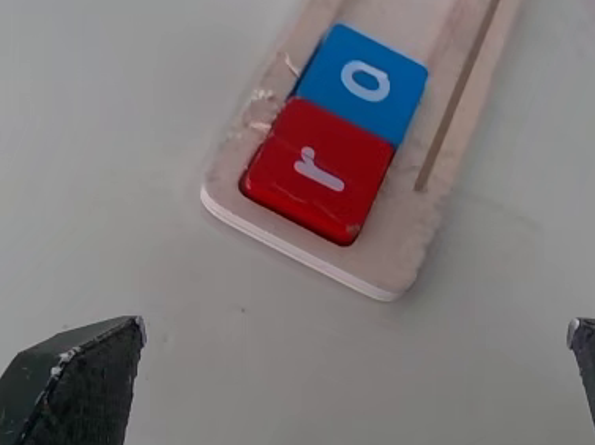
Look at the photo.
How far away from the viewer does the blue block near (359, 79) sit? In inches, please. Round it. around 7 in
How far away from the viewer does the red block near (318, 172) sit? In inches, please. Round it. around 6 in
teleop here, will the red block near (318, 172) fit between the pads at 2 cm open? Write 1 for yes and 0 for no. 0
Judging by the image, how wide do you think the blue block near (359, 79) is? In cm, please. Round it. around 3 cm
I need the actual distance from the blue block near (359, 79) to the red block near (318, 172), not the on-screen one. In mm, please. around 35 mm
